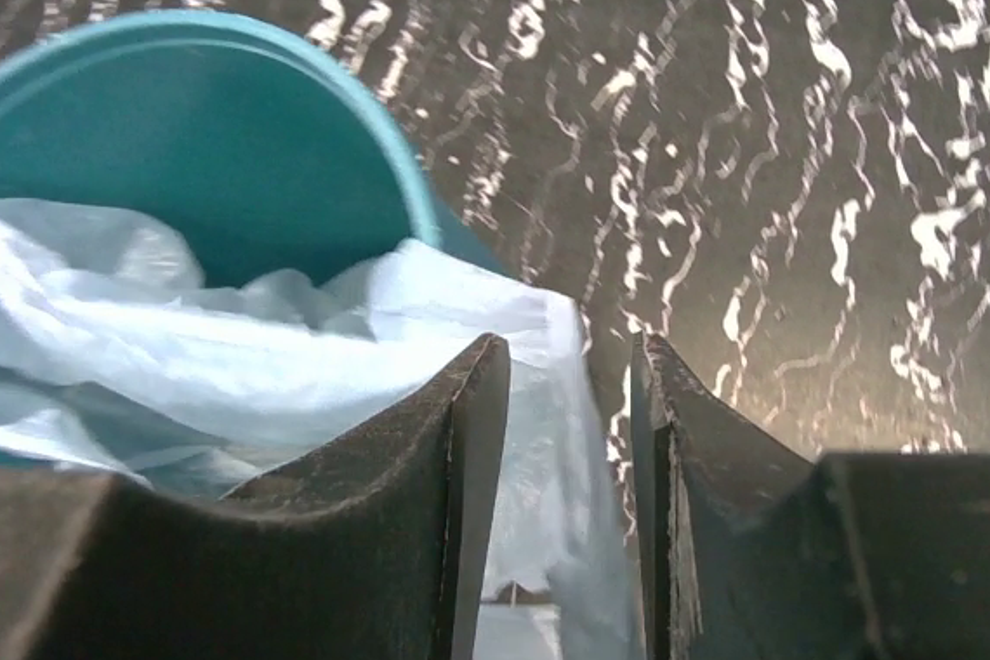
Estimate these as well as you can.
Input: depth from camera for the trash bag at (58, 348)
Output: 21.6 centimeters
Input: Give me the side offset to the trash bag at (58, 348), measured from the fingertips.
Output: Left: 15.0 centimeters
